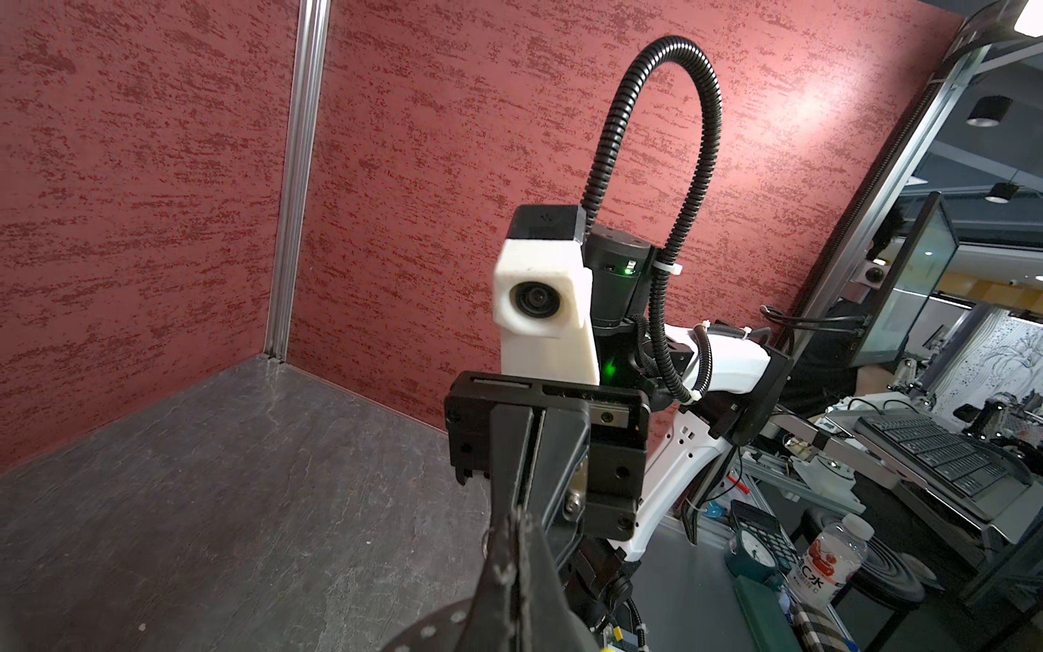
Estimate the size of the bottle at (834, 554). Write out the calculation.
Real size ≈ 18.1 cm
Edges: (798, 600), (863, 520)
Apparent size = √((863 − 798)² + (600 − 520)²) = 103 px
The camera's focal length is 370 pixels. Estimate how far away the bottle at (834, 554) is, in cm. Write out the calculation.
Depth = focal length × real size / apparent size = 370 × 18.1 / 103 = 65.0 cm
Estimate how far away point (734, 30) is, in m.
0.590
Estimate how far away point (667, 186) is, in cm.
66.4
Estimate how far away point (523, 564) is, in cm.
7.5
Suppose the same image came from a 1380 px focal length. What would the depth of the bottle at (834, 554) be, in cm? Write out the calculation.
Depth = focal length × real size / apparent size = 1380 × 18.1 / 103 = 242.5 cm
